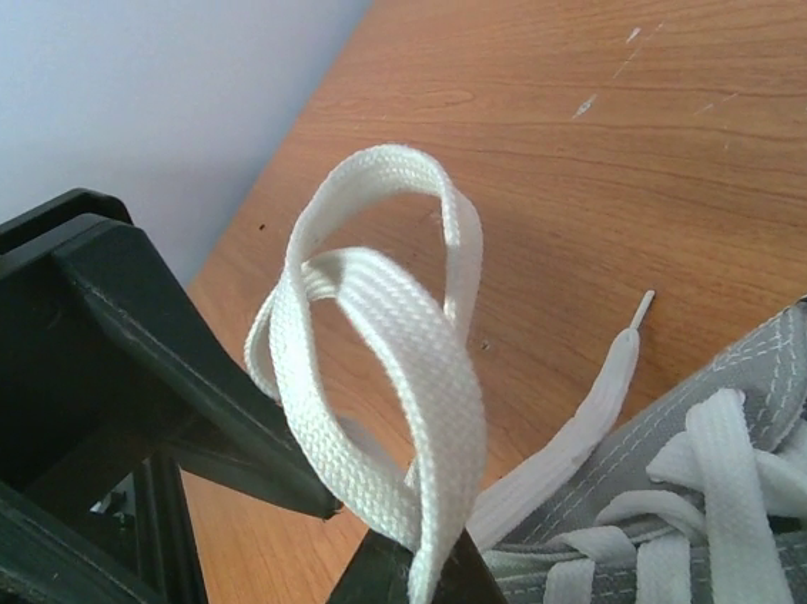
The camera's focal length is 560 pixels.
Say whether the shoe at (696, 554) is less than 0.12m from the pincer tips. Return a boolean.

true

